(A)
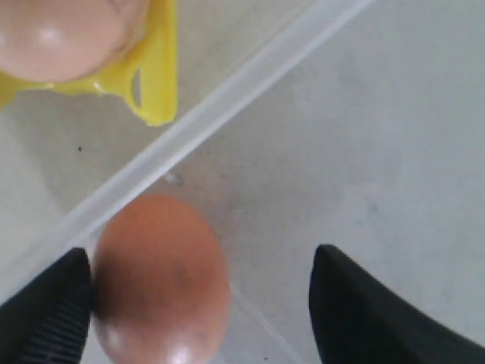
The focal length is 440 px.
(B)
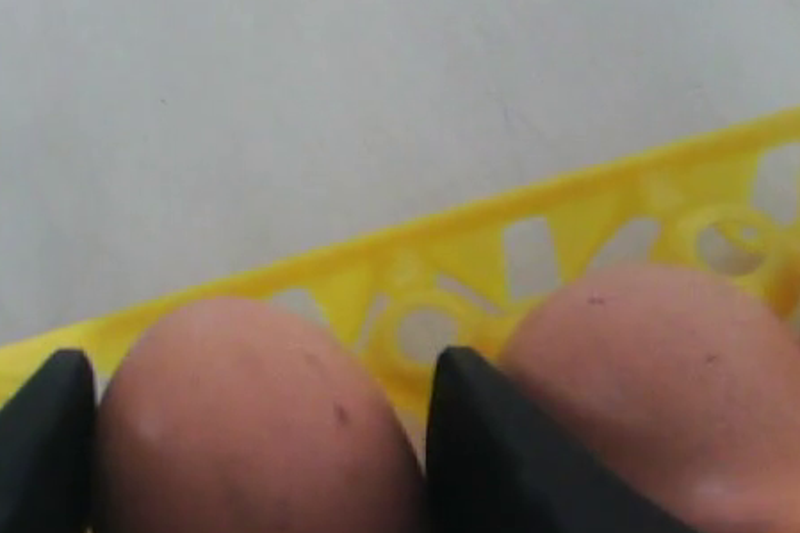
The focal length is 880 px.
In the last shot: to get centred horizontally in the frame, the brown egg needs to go right.
